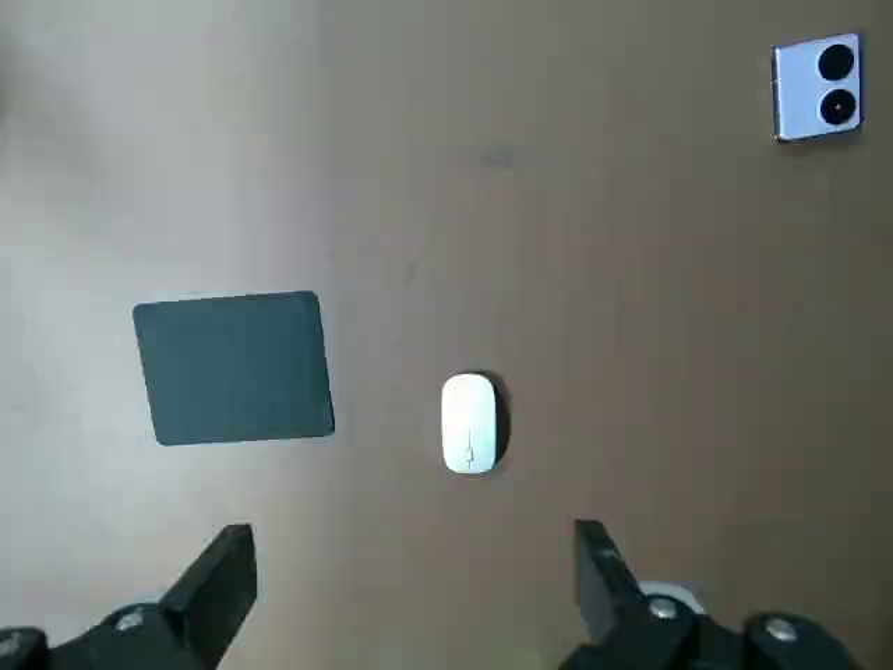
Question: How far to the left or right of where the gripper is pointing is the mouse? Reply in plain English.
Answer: About 3.1 centimetres to the right, I think.

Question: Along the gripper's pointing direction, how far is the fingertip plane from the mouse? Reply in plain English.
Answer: Looks like 41.6 centimetres.

